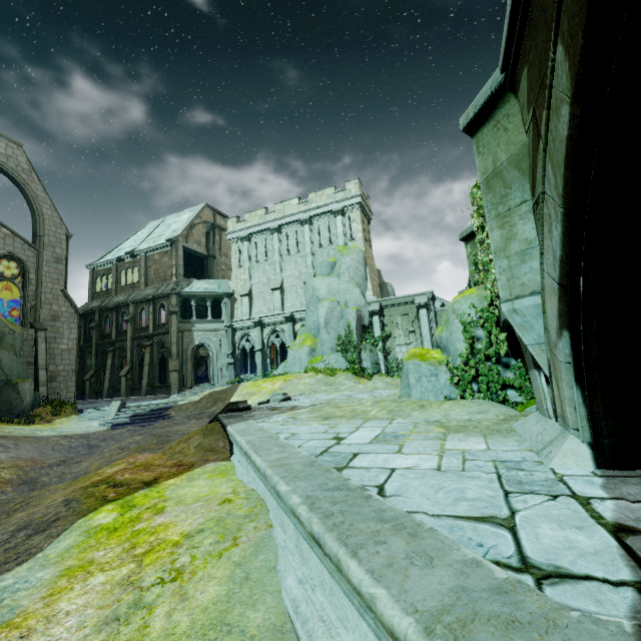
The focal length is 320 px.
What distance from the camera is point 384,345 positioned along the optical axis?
24.3m

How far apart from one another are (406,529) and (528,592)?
82 cm

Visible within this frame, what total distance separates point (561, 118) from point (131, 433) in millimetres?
19244

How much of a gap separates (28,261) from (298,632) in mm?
31052

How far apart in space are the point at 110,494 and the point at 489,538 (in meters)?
7.30

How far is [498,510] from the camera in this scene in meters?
2.52

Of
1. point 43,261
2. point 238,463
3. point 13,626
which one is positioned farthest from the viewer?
point 43,261

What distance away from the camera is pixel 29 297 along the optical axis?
23625 mm

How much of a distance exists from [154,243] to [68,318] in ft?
35.3

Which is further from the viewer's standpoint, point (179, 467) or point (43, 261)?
point (43, 261)

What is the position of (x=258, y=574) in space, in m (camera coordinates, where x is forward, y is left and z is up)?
(3.37, 0.65, -2.67)

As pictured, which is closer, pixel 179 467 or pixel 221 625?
pixel 221 625

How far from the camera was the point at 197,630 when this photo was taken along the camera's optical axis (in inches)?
111

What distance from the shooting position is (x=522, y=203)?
14.2 ft

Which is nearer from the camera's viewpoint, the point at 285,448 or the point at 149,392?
the point at 285,448

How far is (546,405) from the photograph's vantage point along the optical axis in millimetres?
4434

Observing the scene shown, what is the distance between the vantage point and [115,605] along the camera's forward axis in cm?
333

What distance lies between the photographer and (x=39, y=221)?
24828 millimetres

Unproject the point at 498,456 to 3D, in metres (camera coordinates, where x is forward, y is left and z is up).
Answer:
(3.84, -2.13, -1.63)

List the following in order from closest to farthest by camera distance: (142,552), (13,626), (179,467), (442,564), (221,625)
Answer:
(442,564), (221,625), (13,626), (142,552), (179,467)

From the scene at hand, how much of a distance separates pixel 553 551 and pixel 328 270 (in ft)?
82.7

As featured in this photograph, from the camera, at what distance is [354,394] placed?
15.1 meters

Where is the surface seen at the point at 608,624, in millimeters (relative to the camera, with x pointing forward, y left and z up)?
(1348, -1211, -1278)
